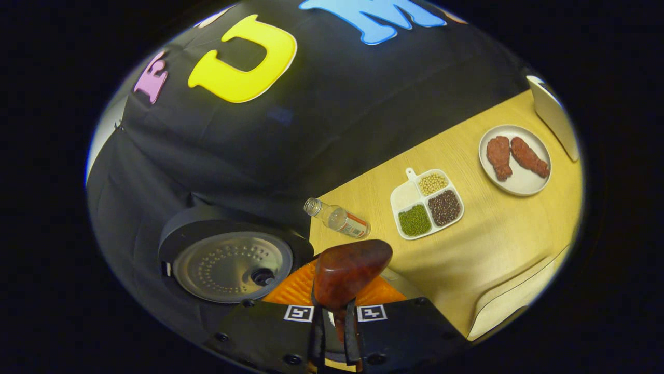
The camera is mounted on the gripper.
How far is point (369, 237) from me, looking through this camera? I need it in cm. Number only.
42.1
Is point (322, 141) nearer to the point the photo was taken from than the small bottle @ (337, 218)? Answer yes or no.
No
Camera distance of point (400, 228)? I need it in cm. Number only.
35.9
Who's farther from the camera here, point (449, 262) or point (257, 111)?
point (257, 111)
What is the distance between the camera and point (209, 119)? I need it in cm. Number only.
39.0
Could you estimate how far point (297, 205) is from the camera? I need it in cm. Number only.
61.5
